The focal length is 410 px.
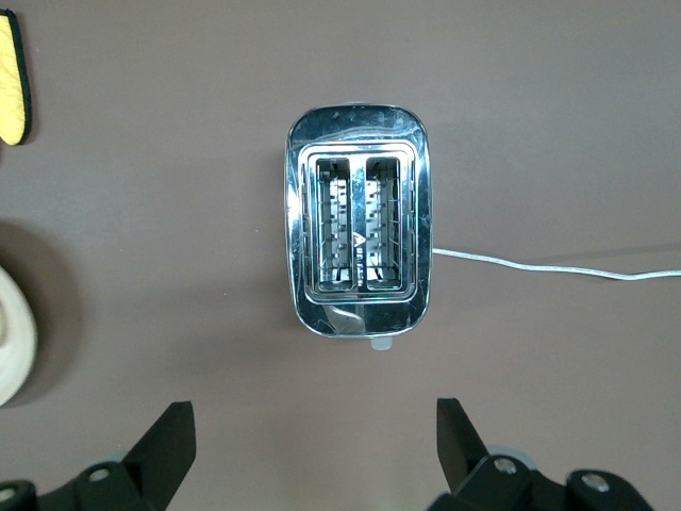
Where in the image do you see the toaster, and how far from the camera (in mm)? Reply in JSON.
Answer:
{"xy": [359, 235], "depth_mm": 436}

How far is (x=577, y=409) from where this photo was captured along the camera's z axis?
64.6 centimetres

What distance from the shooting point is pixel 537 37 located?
1.909 ft

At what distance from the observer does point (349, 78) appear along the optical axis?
59.0 centimetres

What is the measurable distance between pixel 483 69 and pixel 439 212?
21.2 centimetres

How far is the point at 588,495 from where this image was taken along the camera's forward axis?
3.61 inches

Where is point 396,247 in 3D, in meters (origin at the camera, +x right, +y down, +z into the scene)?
(0.060, -0.011, 0.463)

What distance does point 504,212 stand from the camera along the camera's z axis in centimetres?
61.2

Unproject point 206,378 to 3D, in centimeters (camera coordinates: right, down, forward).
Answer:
(-21.4, 19.0, 64.5)

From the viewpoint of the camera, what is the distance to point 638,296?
2.048ft

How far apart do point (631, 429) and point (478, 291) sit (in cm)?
33.8

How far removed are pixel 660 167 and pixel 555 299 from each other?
0.24 meters

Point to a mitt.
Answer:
(9, 80)

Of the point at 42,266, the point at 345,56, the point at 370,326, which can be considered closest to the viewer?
the point at 370,326

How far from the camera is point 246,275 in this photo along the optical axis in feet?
2.05

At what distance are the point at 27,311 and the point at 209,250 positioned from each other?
0.28 m

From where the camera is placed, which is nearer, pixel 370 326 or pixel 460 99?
pixel 370 326

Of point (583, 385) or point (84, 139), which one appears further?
point (583, 385)

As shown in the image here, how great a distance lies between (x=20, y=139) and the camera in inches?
23.23
